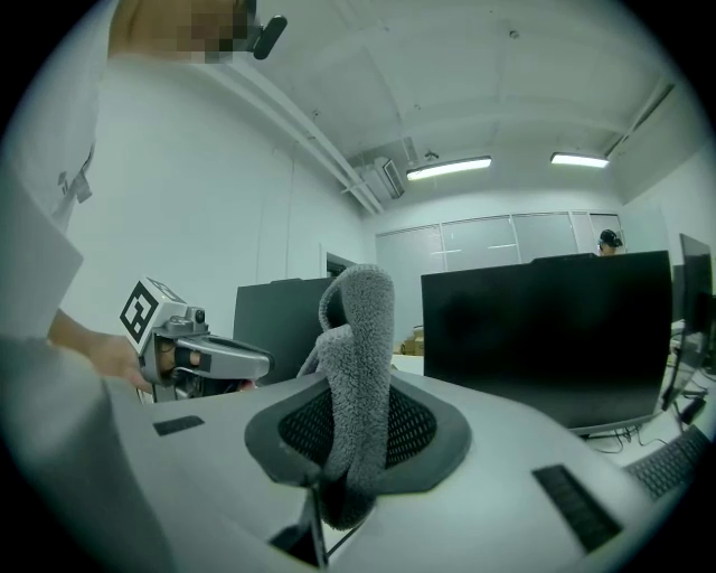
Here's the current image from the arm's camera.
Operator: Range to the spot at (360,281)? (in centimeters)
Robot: about 8.3 cm
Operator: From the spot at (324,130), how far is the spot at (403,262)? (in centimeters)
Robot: about 243.8 cm
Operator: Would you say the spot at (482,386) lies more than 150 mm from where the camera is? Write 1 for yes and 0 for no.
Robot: 1
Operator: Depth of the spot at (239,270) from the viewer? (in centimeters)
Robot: about 116.8 cm
